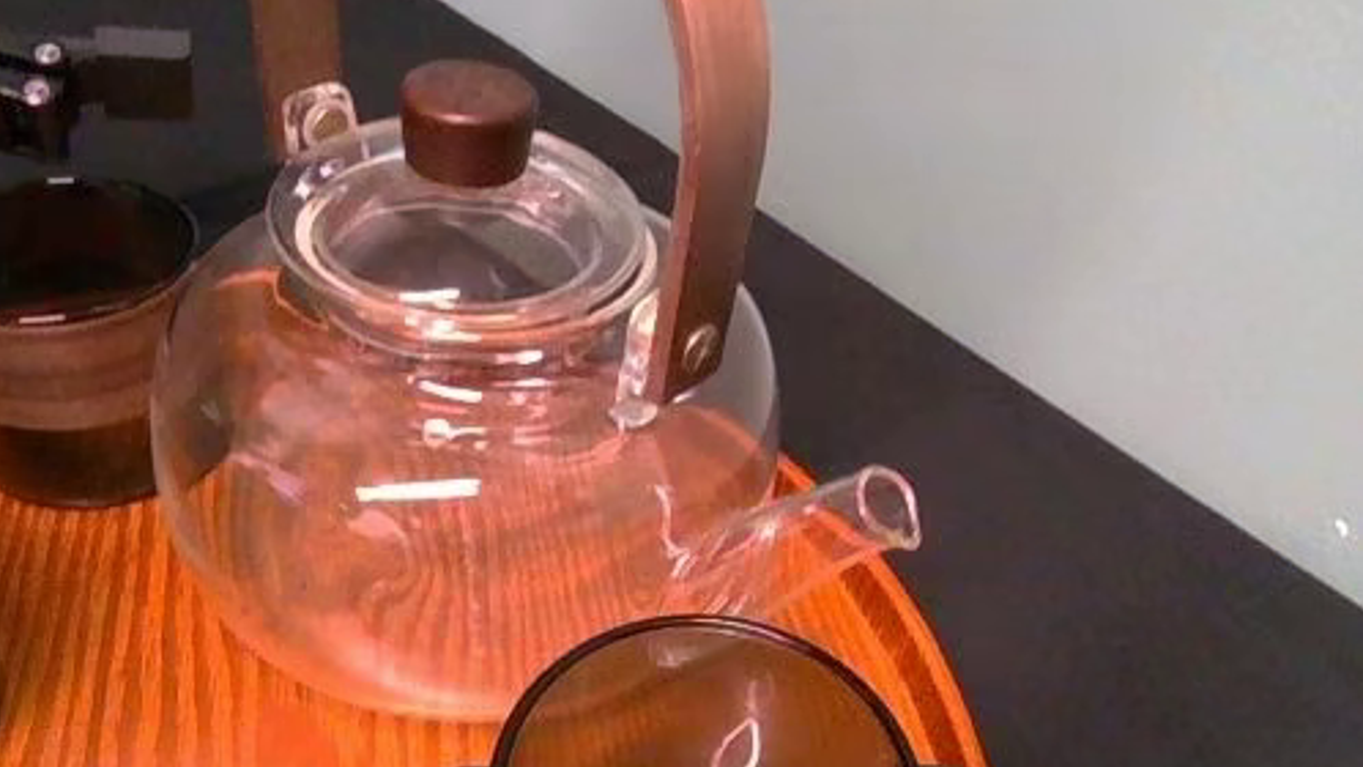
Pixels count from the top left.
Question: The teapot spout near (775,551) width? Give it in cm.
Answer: 1.9 cm

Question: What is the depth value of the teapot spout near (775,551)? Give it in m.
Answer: 0.208 m

